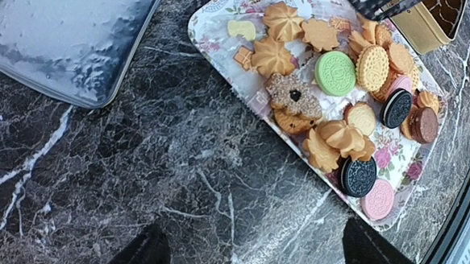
[request] Were the photo printed and hung upside down on a wall, which of the brown round cookie seen at 423,124 or the round tan cookie seen at 373,61 would be seen nearer the ceiling?
[A] the brown round cookie
[B] the round tan cookie
[reply] [A]
[request] If you swept your gaze across the photo from one side edge to the other, which edge, right or left, should you start from to reach the gold tin seen at 430,23 as late as possible?
[A] right
[B] left
[reply] [B]
